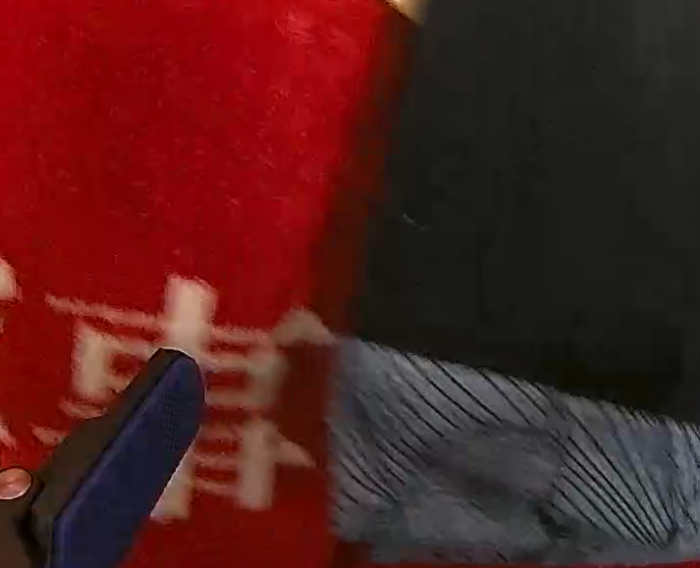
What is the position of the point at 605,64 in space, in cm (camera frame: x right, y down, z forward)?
(5.6, -4.8, 11.8)

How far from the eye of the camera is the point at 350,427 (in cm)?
11.1

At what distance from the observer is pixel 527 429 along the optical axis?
110mm

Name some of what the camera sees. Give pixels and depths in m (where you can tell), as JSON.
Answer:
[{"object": "grey patterned inner band", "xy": [526, 473]}, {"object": "black pants", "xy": [603, 149], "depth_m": 0.116}]

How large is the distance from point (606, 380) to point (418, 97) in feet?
0.221

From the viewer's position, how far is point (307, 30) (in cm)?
12.2

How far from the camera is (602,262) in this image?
0.114 m

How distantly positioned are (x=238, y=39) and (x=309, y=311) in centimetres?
5.8

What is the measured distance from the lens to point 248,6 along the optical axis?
11.8cm

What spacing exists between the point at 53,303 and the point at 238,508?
0.053 metres

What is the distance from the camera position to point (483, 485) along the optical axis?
113 mm

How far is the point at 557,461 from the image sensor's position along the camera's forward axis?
111 mm

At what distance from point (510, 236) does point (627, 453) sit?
0.052 m

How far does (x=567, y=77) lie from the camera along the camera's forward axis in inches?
4.59

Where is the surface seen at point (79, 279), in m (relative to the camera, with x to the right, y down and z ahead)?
(-0.052, 0.001, 0.109)
